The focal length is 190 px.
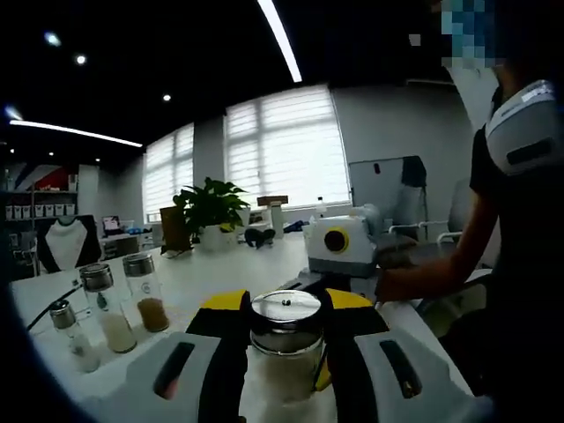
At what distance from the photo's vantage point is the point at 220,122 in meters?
2.627

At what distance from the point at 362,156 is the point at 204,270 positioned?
2162 millimetres

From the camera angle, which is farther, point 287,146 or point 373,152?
point 287,146

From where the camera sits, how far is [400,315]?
0.664ft

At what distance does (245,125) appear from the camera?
2.566 m

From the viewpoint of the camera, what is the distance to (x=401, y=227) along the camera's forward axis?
1360 mm

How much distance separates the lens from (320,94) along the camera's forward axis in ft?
7.466

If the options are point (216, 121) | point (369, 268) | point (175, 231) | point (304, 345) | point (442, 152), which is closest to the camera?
point (304, 345)

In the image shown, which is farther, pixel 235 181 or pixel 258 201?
pixel 235 181

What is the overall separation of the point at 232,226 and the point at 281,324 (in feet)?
3.000

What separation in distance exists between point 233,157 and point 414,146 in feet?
8.389

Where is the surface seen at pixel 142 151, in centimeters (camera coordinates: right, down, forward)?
(-342.4, -137.3, 320.1)

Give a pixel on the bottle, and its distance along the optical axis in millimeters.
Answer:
[286, 339], 84 millimeters

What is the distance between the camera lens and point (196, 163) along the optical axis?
9.003ft

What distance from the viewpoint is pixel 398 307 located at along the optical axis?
0.222 m

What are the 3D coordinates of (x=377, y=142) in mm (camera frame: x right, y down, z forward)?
(1140, -853, 2048)

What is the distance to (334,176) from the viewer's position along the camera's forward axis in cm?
227.9

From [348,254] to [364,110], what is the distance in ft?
8.303
